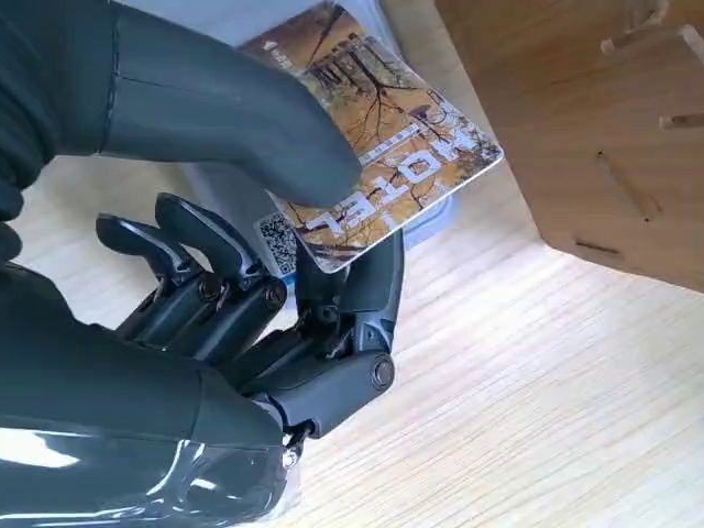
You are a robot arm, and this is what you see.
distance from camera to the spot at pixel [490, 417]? About 23.9 centimeters.
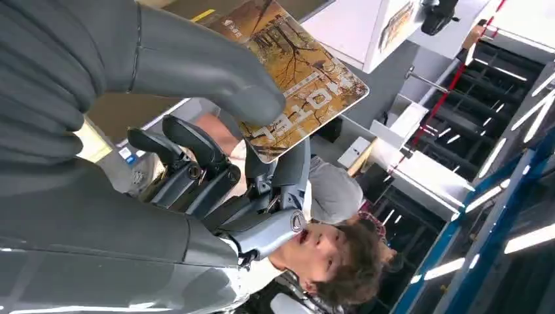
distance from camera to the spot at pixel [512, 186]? About 354.0 centimeters.
